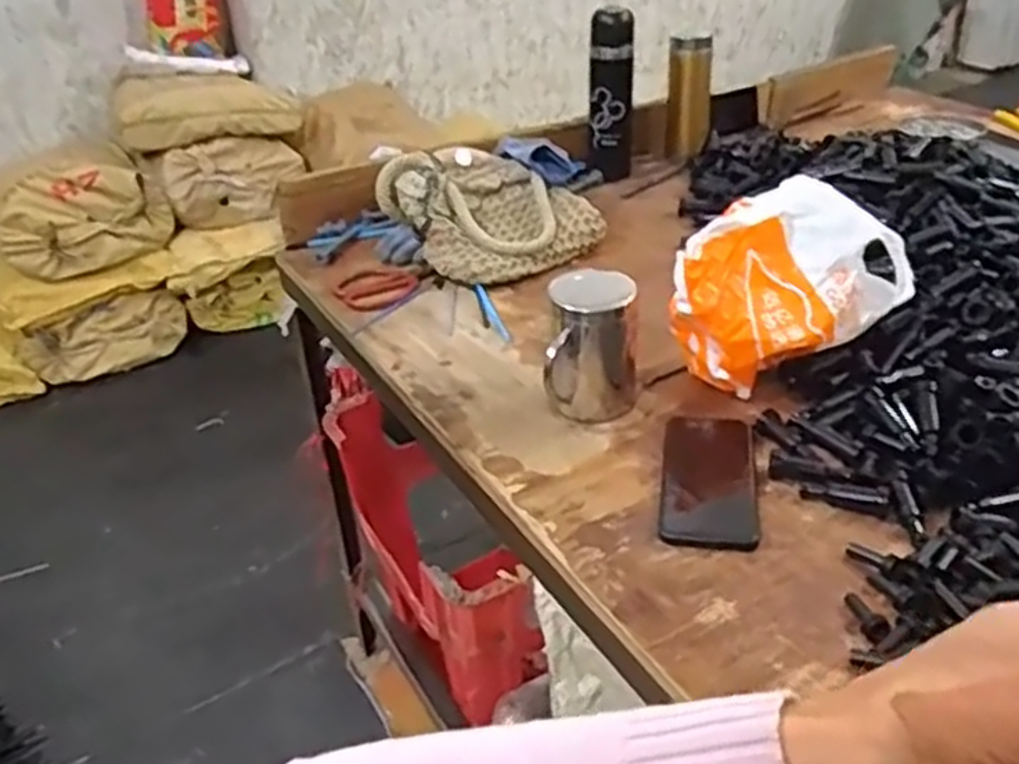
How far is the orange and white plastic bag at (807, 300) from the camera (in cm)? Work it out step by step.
Edge pixels: (683, 356), (898, 235)
Physical size ≈ 22.4 cm
Size in pixels = √((898 - 683)² + (356 - 235)²) = 247 px
Focal length ≈ 900 px
Distance = focal length × physical size / size in pixels = 900 × 22.4 / 247 = 81.6 cm
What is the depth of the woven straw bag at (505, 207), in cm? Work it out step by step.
Edge pixels: (383, 165), (568, 262)
Physical size ≈ 25.9 cm
Size in pixels = √((568 - 383)² + (262 - 165)²) = 209 px
Distance = focal length × physical size / size in pixels = 900 × 25.9 / 209 = 111.5 cm
